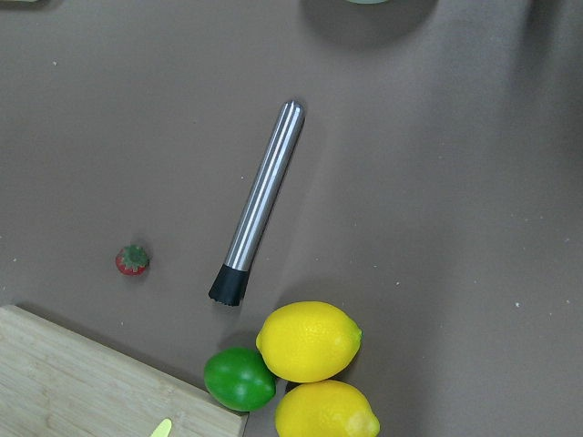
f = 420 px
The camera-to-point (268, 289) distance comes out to 0.415 m.
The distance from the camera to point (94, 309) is 0.475 m.
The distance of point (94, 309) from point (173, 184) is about 0.171 m.
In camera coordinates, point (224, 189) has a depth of 0.437 m.
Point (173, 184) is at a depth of 0.457 m.
